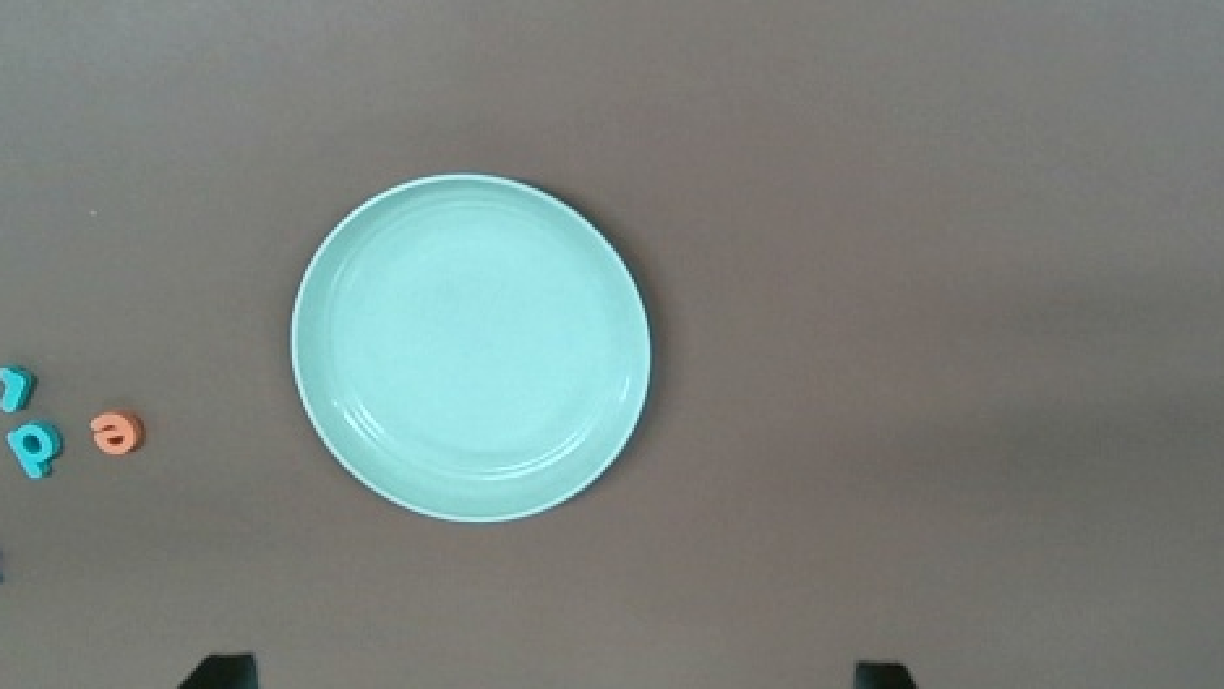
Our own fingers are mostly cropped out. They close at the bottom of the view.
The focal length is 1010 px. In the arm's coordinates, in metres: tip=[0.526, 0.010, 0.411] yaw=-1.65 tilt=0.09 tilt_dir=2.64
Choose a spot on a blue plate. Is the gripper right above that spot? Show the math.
Blue plate: at (465, 327)
Where the gripper would land: (633, 283)
Error right in the picture ≈ -0.096 m
Error up in the picture ≈ -0.029 m
Picture right, in the arm's axes = (cos(yaw), sin(yaw)) = (cos(-1.65), sin(-1.65)) = (-0.079, -0.997)
Picture up, in the arm's axes = (-sin(yaw), cos(yaw)) = (0.997, -0.079)
Move = error right × picture right + error up × picture up = -0.096 × (-0.079, -0.997) + (-0.029) × (0.997, -0.079) = (-0.021, 0.098) m
Target = tip + move = (0.526, 0.010) + (-0.021, 0.098) = (0.505, 0.108) m
Distance to move = √((-0.021)² + 0.098²) = 0.100 m
Lined up (within 0.02 m)? 0.100 ≥ 0.02, so no
